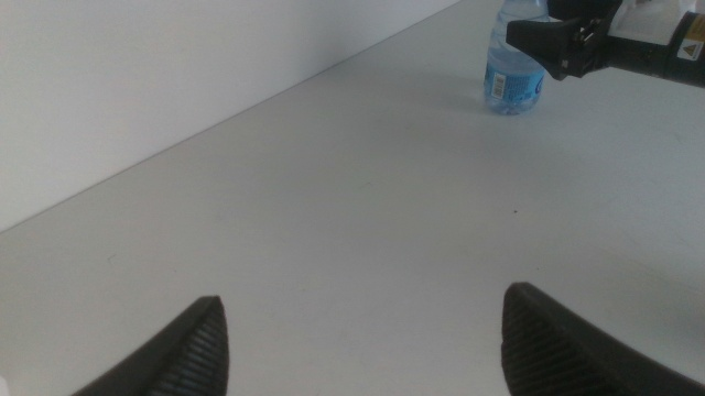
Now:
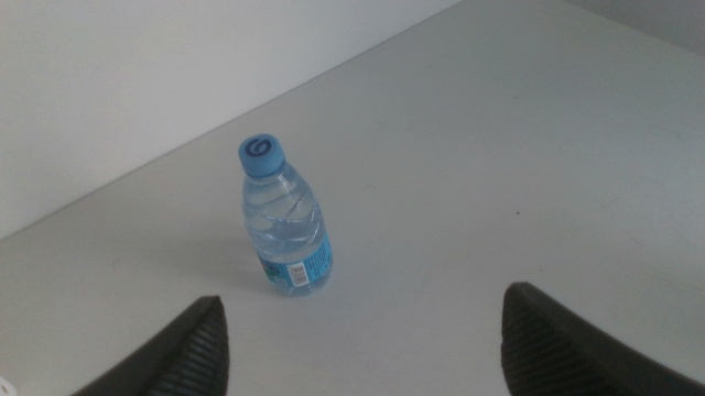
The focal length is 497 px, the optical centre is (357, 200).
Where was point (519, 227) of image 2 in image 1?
[516, 224]
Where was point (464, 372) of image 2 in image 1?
[459, 368]
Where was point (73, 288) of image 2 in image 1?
[67, 281]
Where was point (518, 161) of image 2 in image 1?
[515, 159]
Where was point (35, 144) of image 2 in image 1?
[31, 136]
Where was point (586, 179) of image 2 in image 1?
[583, 178]
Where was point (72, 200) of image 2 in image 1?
[67, 193]
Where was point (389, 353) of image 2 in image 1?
[384, 349]
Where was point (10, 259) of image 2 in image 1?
[5, 250]
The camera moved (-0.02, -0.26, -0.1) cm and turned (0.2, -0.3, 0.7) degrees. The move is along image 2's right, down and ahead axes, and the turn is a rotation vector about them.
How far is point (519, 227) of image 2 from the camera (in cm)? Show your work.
Match in image 1: (516, 224)
Lens distortion: small
Without the rotation = (516, 224) rotated by (-0.2, 0.3, -0.7) degrees = (519, 224)
Shift in y = 224 - 227 = -3 px, too small to triangulate
Estimated depth ≈ 48.1 cm
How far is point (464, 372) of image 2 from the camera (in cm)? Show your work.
Match in image 1: (459, 368)
Lens distortion: small
Without the rotation = (459, 368) rotated by (-0.2, 0.3, -0.7) degrees = (464, 369)
Shift in y = 369 - 372 = -3 px, too small to triangulate
Estimated depth ≈ 39.4 cm
